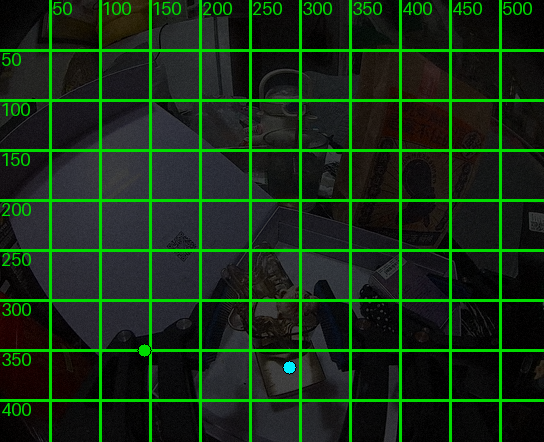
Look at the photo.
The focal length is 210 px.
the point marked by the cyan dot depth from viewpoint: 128 mm
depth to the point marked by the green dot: 58 mm
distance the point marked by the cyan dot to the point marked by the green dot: 108 mm
